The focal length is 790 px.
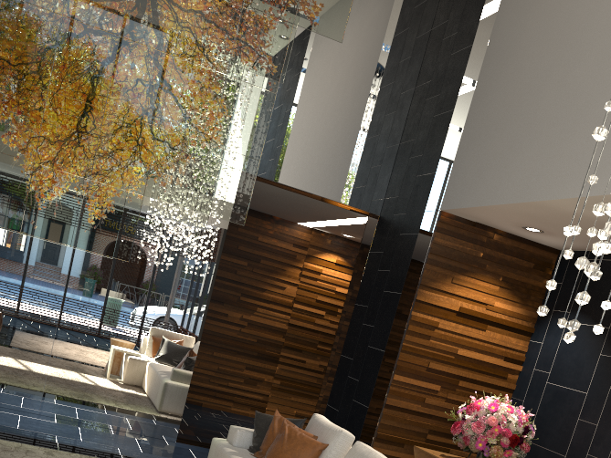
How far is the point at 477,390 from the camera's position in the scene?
7.45 metres

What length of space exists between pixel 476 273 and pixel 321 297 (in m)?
4.32

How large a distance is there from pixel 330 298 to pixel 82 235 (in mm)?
5318

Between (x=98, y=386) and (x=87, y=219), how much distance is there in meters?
1.82

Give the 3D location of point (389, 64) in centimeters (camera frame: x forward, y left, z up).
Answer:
(871, -83, 156)

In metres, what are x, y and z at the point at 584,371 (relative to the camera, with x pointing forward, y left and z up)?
(6.75, -2.39, -1.19)

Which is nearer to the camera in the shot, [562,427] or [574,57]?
[574,57]

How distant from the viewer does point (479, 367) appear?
294 inches

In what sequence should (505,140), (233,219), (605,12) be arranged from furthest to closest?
(233,219) > (505,140) > (605,12)

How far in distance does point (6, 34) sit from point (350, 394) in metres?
4.34

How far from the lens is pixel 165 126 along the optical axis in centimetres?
709

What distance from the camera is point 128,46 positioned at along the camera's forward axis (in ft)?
23.0

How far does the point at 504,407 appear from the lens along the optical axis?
21.2ft

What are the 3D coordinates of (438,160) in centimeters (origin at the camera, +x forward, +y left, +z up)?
(772, -121, 59)

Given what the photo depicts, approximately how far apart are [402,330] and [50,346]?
11.1 feet

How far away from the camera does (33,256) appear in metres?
7.59

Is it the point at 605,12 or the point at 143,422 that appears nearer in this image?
the point at 605,12

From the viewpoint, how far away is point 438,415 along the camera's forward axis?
7.32 meters

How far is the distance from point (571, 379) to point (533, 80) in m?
2.43

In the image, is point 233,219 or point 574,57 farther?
point 233,219

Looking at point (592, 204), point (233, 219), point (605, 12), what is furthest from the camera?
point (233, 219)

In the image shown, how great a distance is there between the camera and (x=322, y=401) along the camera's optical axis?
8605 mm

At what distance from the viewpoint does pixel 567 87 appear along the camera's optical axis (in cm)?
608
